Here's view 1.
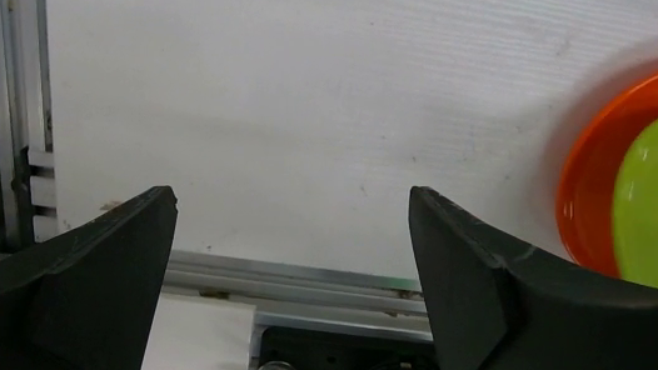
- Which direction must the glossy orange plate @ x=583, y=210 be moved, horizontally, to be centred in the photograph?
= left
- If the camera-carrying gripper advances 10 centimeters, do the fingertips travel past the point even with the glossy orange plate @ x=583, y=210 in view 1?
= Yes.
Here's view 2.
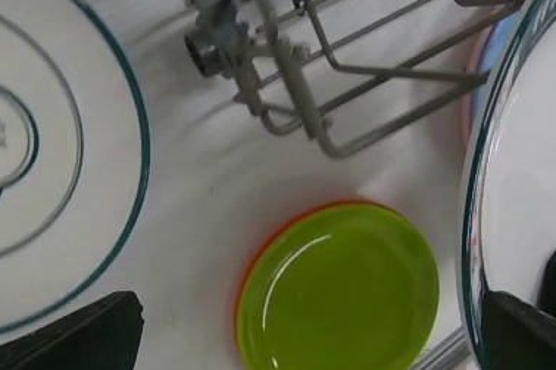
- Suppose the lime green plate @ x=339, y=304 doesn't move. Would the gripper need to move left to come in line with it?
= No.
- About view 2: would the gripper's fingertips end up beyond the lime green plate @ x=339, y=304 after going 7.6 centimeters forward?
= No.
